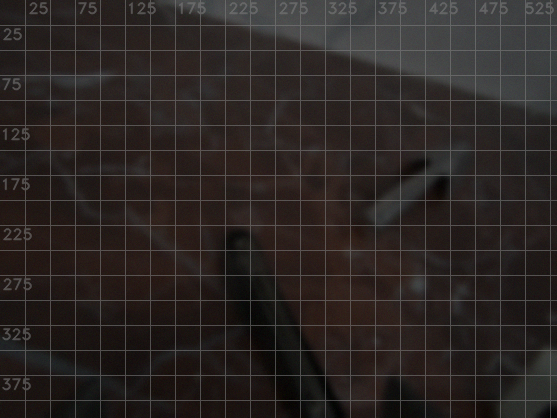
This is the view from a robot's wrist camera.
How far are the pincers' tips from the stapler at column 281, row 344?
Around 8.1 centimetres to the stapler at column 281, row 344.
